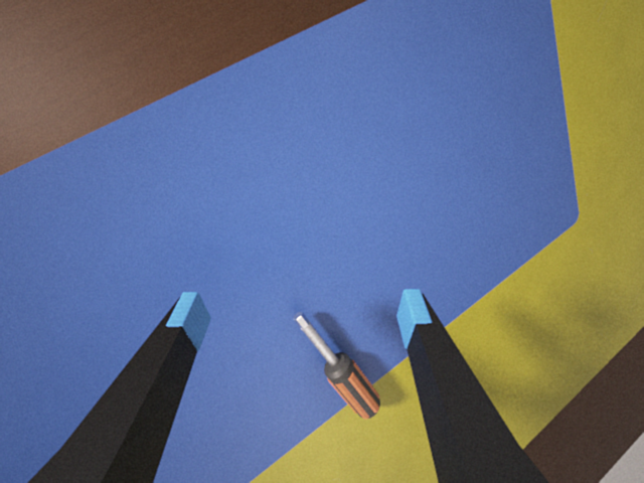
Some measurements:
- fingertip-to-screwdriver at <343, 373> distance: 0.118 metres
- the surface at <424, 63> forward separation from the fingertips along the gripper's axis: 0.163 metres
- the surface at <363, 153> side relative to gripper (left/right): Right
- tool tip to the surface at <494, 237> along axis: 0.131 metres
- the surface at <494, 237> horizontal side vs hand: Right
